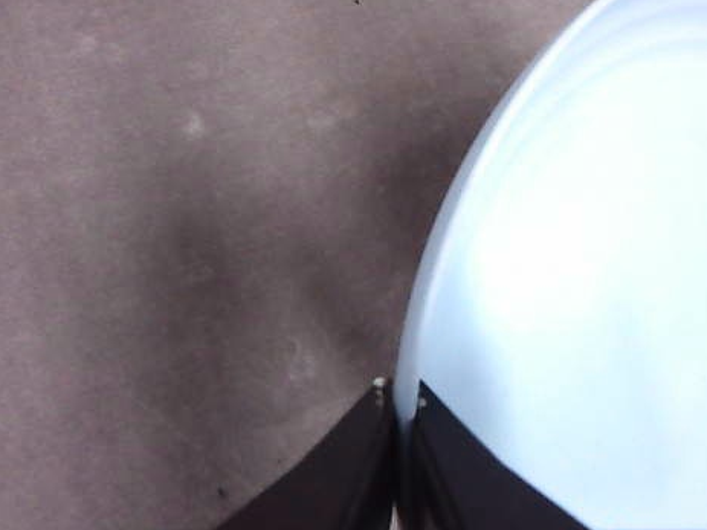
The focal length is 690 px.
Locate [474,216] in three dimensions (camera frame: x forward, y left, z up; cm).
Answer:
(14.7, -2.6, 1.0)

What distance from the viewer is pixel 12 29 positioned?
0.418m

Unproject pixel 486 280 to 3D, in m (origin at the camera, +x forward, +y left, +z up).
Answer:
(0.151, -0.029, -0.003)

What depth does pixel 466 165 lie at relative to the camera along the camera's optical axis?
0.398 ft

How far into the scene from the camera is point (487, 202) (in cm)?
14.9

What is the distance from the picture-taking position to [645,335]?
17.3 cm

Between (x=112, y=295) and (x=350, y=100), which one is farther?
(x=350, y=100)

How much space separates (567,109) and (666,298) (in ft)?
0.189

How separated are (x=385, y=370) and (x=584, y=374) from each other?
0.190 meters

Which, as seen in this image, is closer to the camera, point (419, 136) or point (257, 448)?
point (257, 448)

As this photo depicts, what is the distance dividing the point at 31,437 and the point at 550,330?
0.268 metres

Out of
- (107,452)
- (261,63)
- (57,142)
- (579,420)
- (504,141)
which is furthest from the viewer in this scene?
(261,63)

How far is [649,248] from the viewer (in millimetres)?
171

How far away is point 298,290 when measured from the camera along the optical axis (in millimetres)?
365

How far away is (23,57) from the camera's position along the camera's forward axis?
1.348ft

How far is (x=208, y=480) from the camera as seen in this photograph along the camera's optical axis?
32.9cm

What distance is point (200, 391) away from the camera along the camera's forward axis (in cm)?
34.4

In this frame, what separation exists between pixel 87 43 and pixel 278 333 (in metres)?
0.210

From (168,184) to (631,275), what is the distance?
278 millimetres

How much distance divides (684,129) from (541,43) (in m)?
0.289

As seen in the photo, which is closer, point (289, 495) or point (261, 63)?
point (289, 495)

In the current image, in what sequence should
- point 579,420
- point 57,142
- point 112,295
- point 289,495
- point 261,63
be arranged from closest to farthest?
1. point 289,495
2. point 579,420
3. point 112,295
4. point 57,142
5. point 261,63

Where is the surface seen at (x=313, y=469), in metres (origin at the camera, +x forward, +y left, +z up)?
(0.096, 0.005, -0.028)
